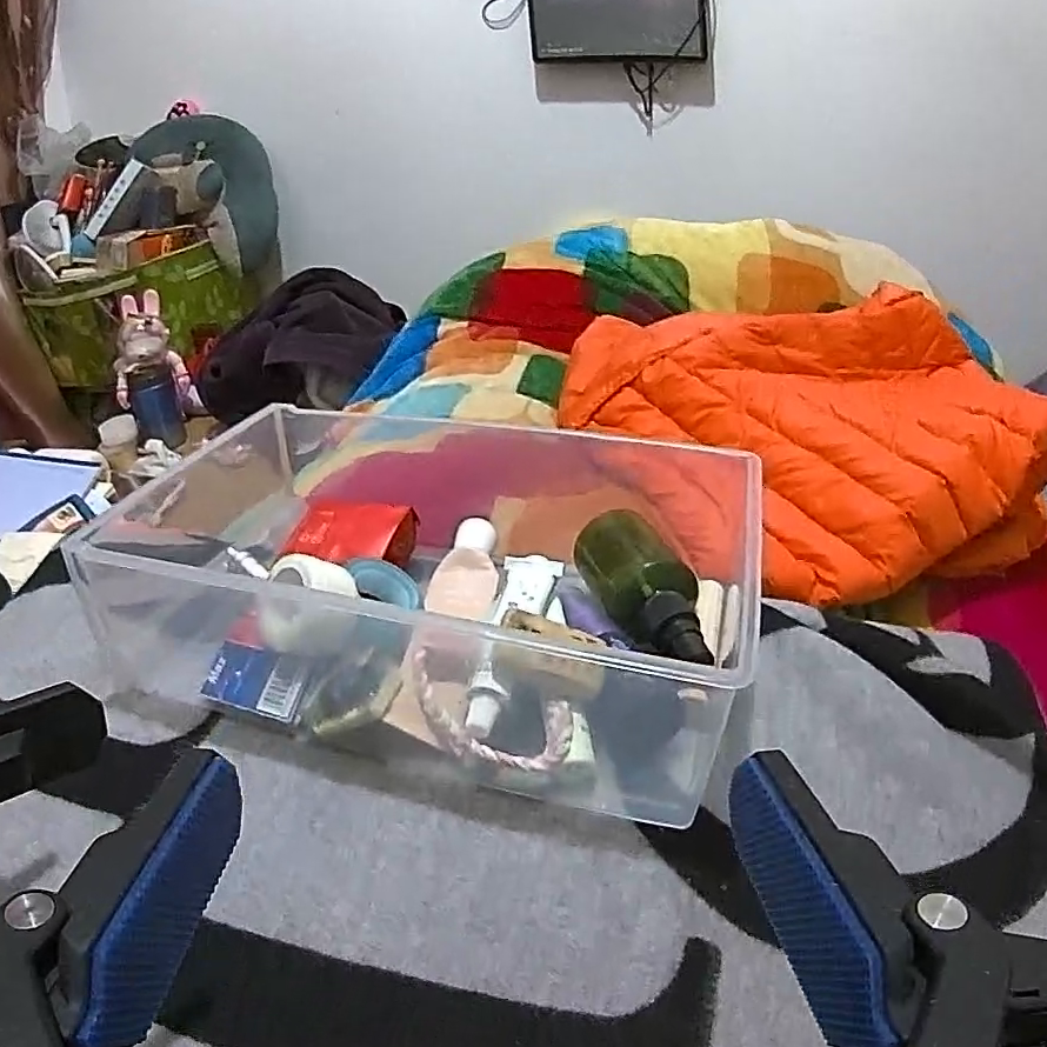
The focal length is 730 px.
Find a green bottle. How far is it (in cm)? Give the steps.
Pixel: (631, 571)
Edge pixels: (610, 621), (687, 567)
Apparent size = sqrt((687 - 610)**2 + (621 - 567)**2) = 94 px
Real size ~ 3.9 cm
Distance from the camera = focal length * real size / apparent size = 730 * 3.9 / 94 = 30.3 cm
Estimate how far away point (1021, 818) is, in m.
0.205
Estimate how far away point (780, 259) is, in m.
0.811
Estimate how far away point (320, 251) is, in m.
1.859
